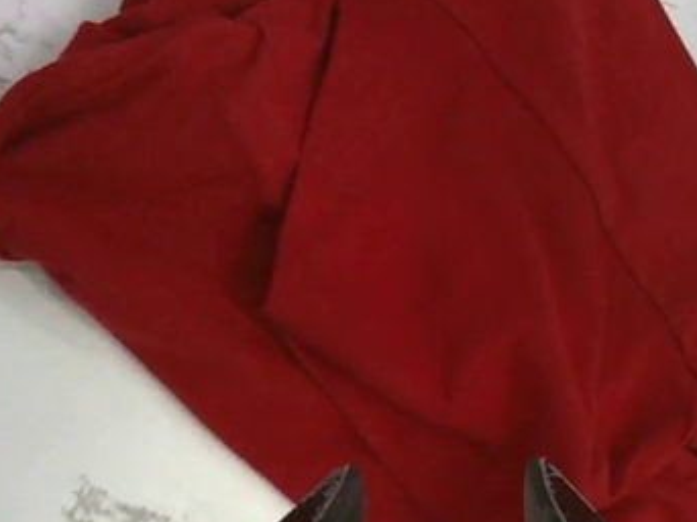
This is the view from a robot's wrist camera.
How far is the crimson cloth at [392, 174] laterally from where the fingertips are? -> Left by 1.6 cm.
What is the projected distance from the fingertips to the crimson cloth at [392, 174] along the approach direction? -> 13.3 cm.
